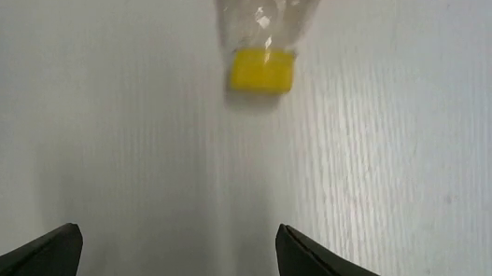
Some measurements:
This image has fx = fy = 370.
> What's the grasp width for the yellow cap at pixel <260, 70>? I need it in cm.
2.2 centimetres
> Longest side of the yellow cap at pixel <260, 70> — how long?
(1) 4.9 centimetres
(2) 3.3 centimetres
2
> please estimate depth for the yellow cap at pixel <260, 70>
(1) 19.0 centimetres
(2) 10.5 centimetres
1
